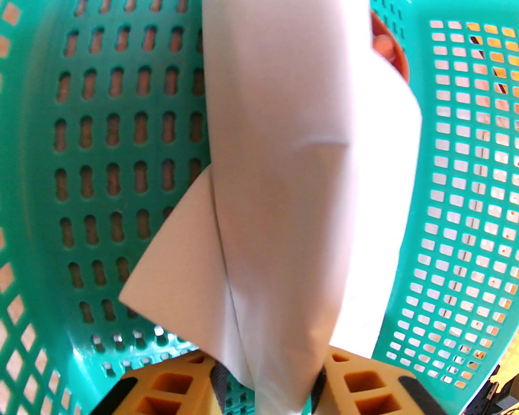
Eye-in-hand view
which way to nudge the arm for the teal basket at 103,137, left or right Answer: Left
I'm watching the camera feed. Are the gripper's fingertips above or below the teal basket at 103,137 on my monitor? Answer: Below
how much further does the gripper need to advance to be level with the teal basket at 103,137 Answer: 1.3cm
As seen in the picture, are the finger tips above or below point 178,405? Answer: Above
